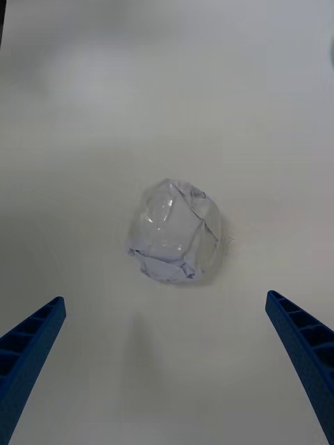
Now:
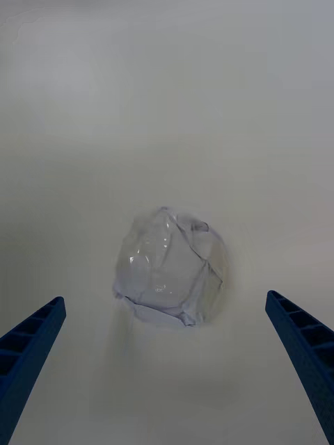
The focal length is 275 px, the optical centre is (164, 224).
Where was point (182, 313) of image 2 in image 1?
[184, 264]
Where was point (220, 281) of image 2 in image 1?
[216, 240]
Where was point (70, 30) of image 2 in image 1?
[87, 39]
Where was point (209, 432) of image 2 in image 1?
[210, 375]
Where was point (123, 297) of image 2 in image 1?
[134, 253]
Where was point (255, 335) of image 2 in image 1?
[250, 294]
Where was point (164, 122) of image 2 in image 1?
[170, 115]
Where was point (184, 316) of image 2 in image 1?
[185, 267]
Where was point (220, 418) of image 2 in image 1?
[219, 364]
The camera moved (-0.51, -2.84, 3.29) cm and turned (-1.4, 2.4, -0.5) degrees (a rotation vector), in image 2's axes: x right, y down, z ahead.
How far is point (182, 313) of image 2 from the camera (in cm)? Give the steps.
Same point in image 1: (184, 264)
Lens distortion: small
Without the rotation = (184, 264) rotated by (1.4, -2.4, 0.5) degrees = (172, 257)
Parallax in y = 257 - 313 = -56 px
Pixels from centre = 257 - 224 = 33 px
Depth = (focal length * move down - pixels from centre * move ahead) / parallax = (275 * (-2.84) - 33 * 3.29) / (-56) = (-781 - 108.57) / (-56) = -889.57 / (-56) = 15.9 cm
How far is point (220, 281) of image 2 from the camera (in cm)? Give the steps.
Same point in image 1: (216, 240)
Lens distortion: small
Without the rotation = (216, 240) rotated by (1.4, -2.4, 0.5) degrees = (204, 234)
Parallax in y = 234 - 281 = -47 px
Pixels from centre = 234 - 224 = 10 px
Depth = (focal length * move down - pixels from centre * move ahead) / parallax = (275 * (-2.84) - 10 * 3.29) / (-47) = (-781 - 32.9) / (-47) = -813.9 / (-47) = 17.3 cm
